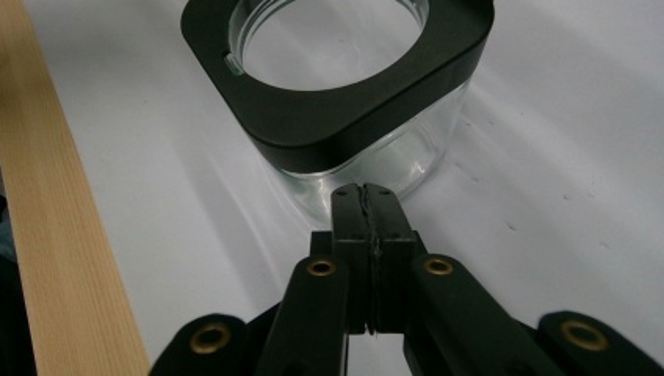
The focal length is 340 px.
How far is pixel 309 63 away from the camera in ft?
0.641

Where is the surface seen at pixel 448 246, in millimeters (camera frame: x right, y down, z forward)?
(51, 25, 146)

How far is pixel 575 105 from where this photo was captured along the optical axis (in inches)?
6.40

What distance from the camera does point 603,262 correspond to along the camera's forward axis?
0.135 meters

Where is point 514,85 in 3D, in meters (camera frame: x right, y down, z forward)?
(0.093, -0.053, 0.171)

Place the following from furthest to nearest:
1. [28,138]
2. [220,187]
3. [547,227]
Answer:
[28,138] > [220,187] > [547,227]

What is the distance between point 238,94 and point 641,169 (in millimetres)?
171

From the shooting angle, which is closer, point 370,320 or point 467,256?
point 370,320

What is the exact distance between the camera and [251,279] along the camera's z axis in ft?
0.502

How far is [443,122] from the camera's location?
0.167m

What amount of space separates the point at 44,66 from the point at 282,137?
0.242m

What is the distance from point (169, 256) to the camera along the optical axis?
0.162 meters

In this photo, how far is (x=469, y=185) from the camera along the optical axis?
15.5cm

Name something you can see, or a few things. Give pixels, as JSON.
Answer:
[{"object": "glass", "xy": [375, 160]}]

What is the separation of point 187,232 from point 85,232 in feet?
0.194

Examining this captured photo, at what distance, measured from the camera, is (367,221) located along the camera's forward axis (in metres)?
0.088

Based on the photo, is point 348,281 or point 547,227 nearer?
point 348,281

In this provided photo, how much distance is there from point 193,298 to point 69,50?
196 millimetres
